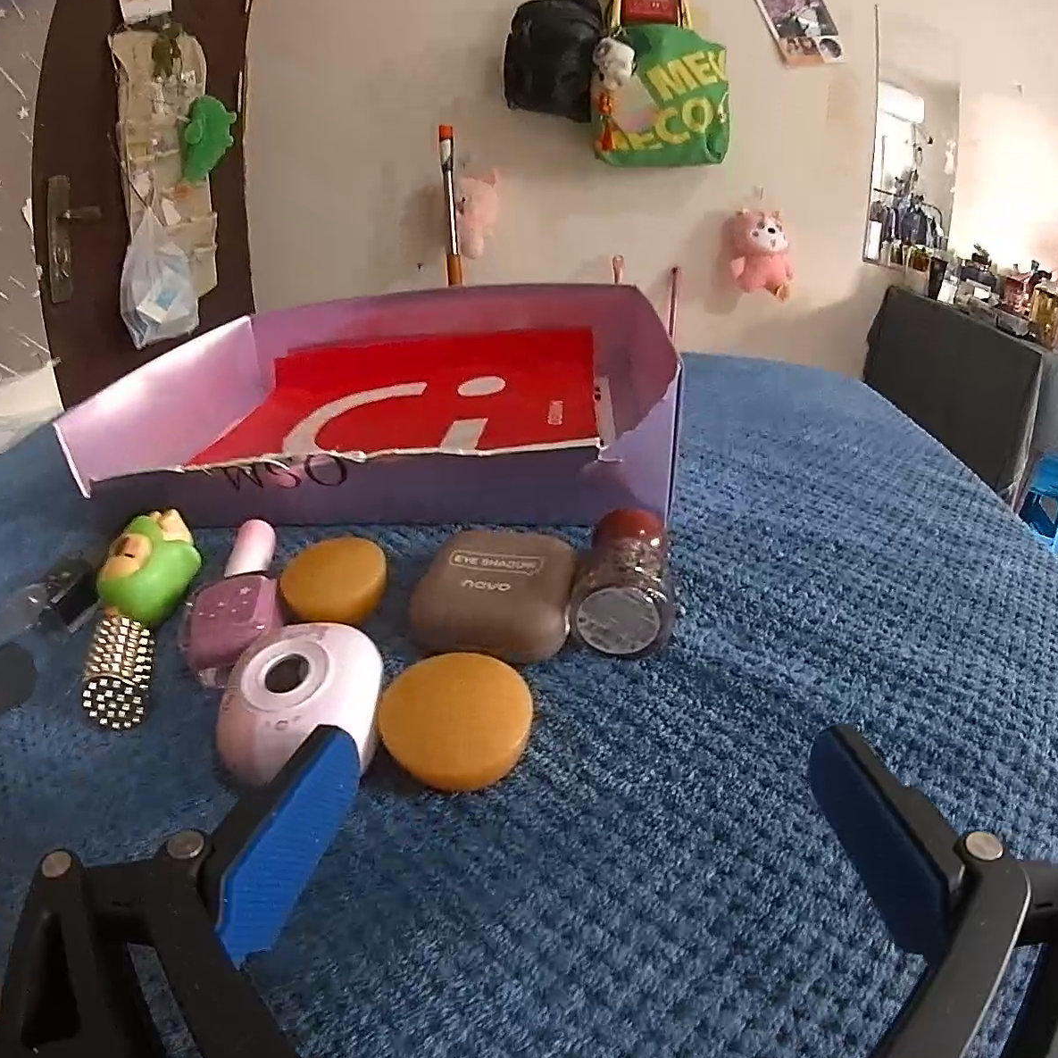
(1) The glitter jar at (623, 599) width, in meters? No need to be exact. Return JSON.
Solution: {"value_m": 0.03}
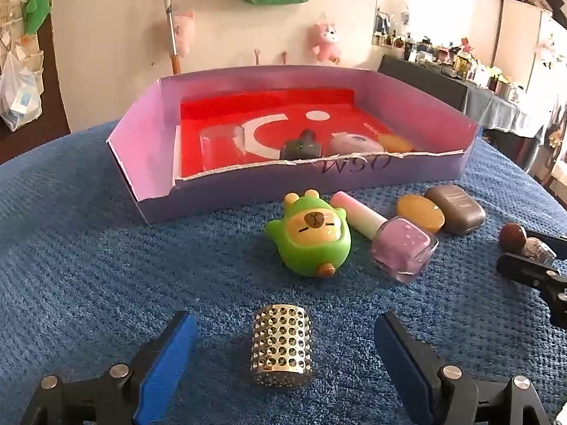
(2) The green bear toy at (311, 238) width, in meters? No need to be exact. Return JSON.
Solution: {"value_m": 0.04}
